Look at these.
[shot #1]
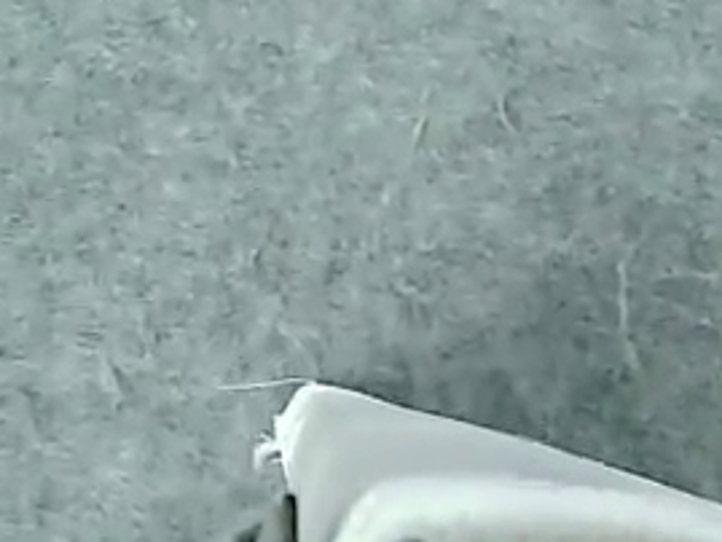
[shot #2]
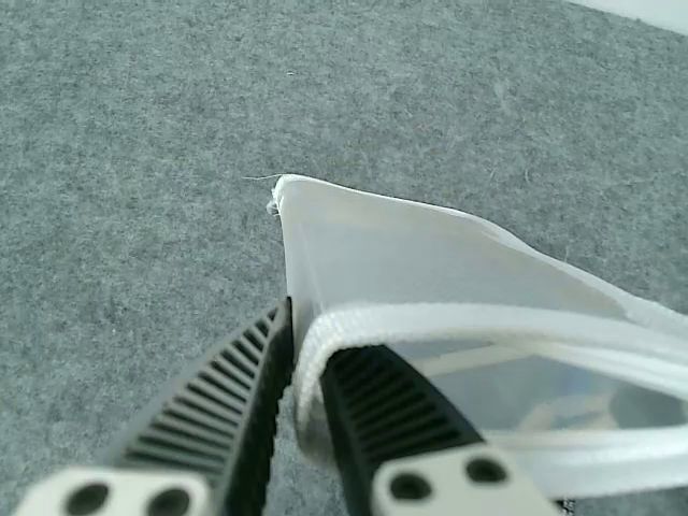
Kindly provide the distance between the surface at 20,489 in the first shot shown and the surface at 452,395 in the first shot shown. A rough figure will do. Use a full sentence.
distance from the surface at 20,489 in the first shot shown to the surface at 452,395 in the first shot shown is roughly 104 mm
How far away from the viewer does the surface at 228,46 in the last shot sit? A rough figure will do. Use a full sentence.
The camera depth at the surface at 228,46 in the last shot is 409 mm.
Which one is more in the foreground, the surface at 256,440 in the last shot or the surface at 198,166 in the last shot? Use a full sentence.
Between the surface at 256,440 in the last shot and the surface at 198,166 in the last shot, the one that comes first in depth is the surface at 256,440 in the last shot.
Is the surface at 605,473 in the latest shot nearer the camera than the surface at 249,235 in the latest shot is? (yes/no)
Yes.
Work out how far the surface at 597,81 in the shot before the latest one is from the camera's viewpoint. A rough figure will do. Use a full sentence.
Along the camera's viewing axis, the surface at 597,81 in the shot before the latest one is 322 mm out.
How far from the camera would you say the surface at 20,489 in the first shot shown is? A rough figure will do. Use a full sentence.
The image puts the surface at 20,489 in the first shot shown at a depth of 283 mm.
